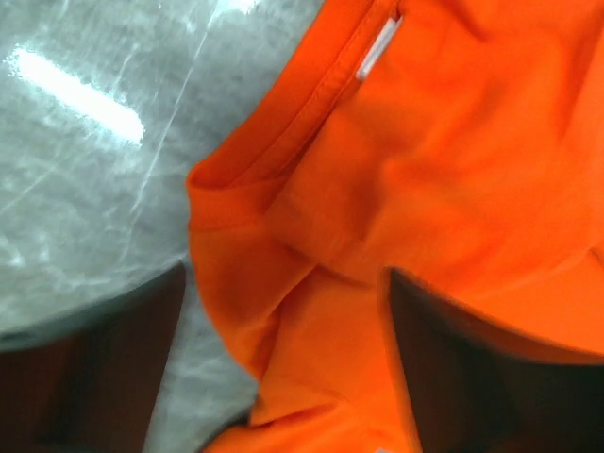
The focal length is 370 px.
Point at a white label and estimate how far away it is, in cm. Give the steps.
Pixel: (387, 33)
Edge pixels: (358, 78), (395, 21)
Size in the image = sqrt((395 - 358)^2 + (78 - 21)^2) = 68 px
Real size ≈ 2.7 cm
Distance from the camera = focal length * real size / size in the image = 370 * 2.7 / 68 = 14.7 cm
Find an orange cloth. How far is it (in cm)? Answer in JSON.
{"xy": [449, 169], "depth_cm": 17.5}
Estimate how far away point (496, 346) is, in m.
0.071
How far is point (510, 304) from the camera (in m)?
0.224
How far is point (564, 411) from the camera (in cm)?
5.3
